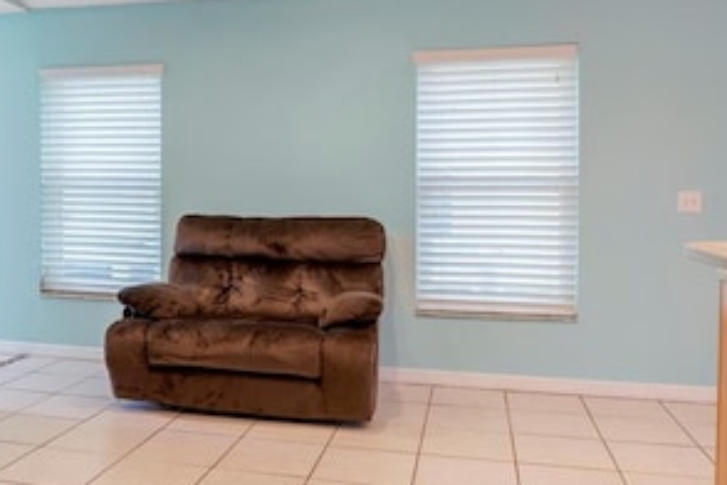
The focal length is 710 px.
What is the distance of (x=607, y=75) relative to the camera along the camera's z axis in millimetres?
4353

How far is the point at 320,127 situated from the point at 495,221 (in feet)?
4.02

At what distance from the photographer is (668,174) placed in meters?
4.39

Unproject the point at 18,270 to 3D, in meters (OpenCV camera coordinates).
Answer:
(-2.52, 0.21, 4.85)

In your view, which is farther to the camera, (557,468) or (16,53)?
(16,53)

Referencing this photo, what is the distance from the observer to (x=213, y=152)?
4637 mm

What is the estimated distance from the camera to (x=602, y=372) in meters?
4.52

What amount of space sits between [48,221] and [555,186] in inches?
134

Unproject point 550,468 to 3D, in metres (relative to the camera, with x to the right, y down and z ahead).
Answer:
(0.78, 0.98, 3.37)

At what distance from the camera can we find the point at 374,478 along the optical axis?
3141 mm

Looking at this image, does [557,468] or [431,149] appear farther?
[431,149]

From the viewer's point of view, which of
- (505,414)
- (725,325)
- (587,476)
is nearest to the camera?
(725,325)

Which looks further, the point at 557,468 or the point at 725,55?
the point at 725,55

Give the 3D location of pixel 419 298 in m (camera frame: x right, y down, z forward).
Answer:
(0.31, 0.34, 4.58)

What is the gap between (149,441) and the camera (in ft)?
11.1

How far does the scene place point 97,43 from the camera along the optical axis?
4.65m

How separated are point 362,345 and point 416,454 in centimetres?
57

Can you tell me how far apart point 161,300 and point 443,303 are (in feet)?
5.73

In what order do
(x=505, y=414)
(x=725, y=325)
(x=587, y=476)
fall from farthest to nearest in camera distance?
1. (x=505, y=414)
2. (x=587, y=476)
3. (x=725, y=325)

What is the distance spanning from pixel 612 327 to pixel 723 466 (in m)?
1.80

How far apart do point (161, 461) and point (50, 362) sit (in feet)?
6.62

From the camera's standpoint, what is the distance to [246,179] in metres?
4.64

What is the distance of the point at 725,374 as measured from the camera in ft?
8.86
